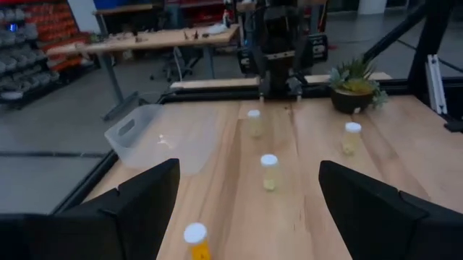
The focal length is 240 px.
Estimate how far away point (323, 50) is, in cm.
46.2
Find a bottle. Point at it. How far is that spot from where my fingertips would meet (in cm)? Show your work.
Where the fingertips would meet: pixel (255, 173), depth ≈ 11.0 cm
Bottle: pixel (195, 234), depth ≈ 26.9 cm
Ahead = object depth − fingertip depth = 26.9 − 11.0 = 15.9 cm
Right of the fingertips ≈ -5.4 cm
Down from the fingertips ≈ 9.9 cm
Total distance = √(ahead² + right² + down²) = √(15.9² + (-5.4)² + 9.9²) = 19.5 cm
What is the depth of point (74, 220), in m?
0.043
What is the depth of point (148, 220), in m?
0.074
